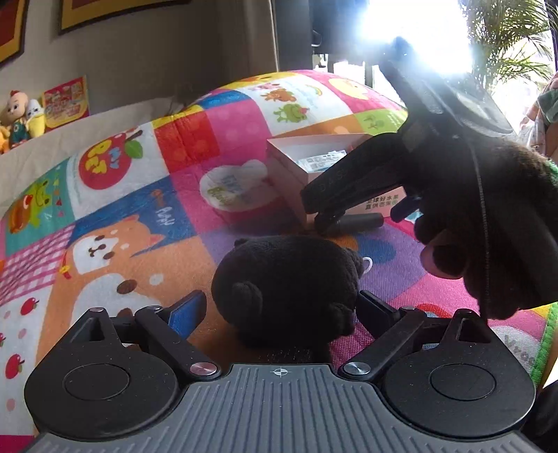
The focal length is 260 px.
Please tell me the depth of point (296, 204) as seen from the camera. Report lengths in centimetres. Reply in plain English.
32 centimeters, roughly.
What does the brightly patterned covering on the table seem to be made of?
Fabric or printed vinyl
Distance from camera: which is greater, point (290, 101) or the spot at pixel (286, 279)? Reply in plain English.
I think point (290, 101).
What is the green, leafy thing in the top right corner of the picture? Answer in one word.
Plant
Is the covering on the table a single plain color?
No, it has many colors and printed patterns.
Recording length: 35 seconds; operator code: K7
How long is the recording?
The recording is 35 seconds long.
